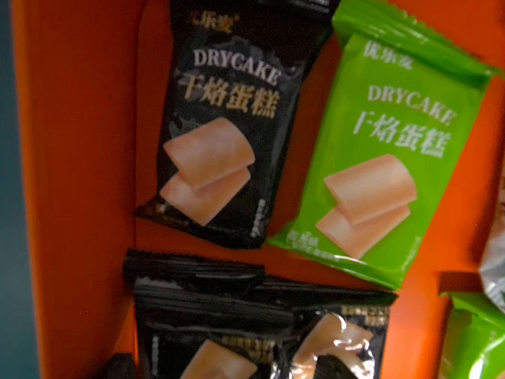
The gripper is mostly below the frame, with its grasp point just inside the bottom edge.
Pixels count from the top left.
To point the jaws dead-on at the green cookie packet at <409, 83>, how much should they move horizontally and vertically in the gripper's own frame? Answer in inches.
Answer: Go 2.1 in right and 3.3 in up.
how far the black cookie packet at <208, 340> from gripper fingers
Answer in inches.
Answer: approx 0.5 in
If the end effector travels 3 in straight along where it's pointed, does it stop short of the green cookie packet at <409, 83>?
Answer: No
